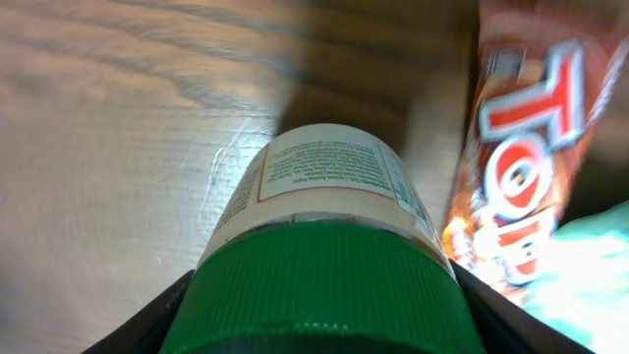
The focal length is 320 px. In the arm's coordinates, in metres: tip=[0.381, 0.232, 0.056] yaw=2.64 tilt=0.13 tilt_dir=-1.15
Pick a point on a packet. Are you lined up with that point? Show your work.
Packet: pixel (548, 58)
Spot straight below the gripper: (326, 202)
Offset right in the image ~ 0.073 m
Offset up in the image ~ 0.067 m
Image right, in the arm's axes = (cos(yaw), sin(yaw)) = (cos(2.64), sin(2.64)) = (-0.877, 0.481)
Image up, in the arm's axes = (-sin(yaw), cos(yaw)) = (-0.481, -0.877)
Move = offset right * image right + offset up * image up = 0.073 * (-0.877, 0.481) + 0.067 * (-0.481, -0.877) = (-0.096, -0.024) m
Goal = tip + move = (0.381, 0.232) + (-0.096, -0.024) = (0.285, 0.208) m
Length of the move = sqrt((-0.096)**2 + (-0.024)**2) = 0.099 m
Lined up (within 0.02 m)? 0.099 >= 0.02, so no
